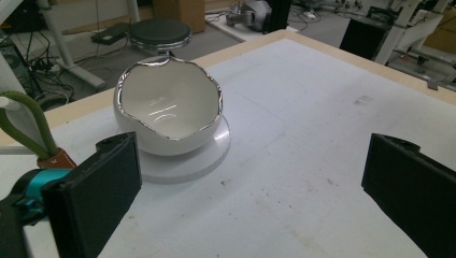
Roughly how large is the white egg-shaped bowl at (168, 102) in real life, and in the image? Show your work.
Physical size ~ 12.6 cm
Edges: (114, 105), (222, 105)
Size in the image = 222 - 114 = 108 px
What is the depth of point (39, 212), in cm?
6.3
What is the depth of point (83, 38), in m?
2.094
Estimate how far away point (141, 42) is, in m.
1.125
